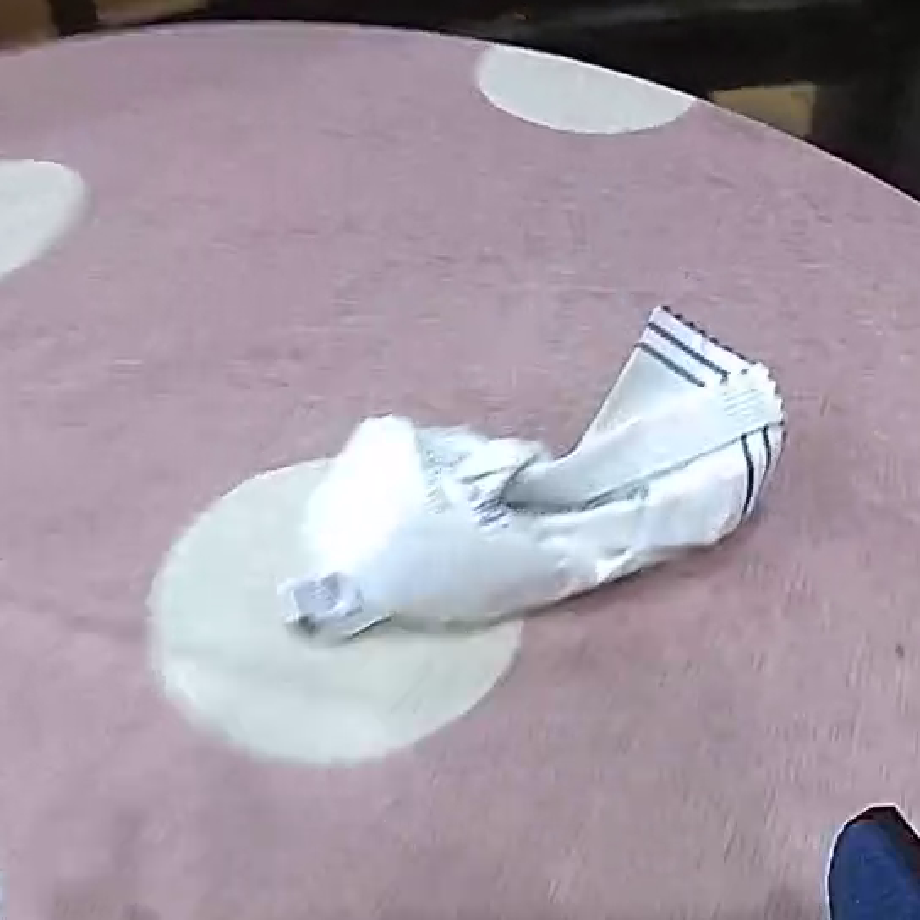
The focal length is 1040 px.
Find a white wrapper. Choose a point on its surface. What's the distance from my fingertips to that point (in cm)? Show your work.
Where the fingertips would meet: at (426, 827), depth ~ 12.9 cm
White wrapper: at (427, 521), depth ~ 18.0 cm
Ahead = object depth - fingertip depth = 18.0 - 12.9 = 5.1 cm
Right of the fingertips ~ 0.0 cm
Down from the fingertips ~ -4.0 cm
Distance = sqrt(ahead**2 + right**2 + down**2) = sqrt(5.1**2 + 0.0**2 + (-4.0)**2) = 6.5 cm
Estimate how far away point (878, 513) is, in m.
0.198
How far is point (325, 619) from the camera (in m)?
0.192
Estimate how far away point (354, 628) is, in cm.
19.2
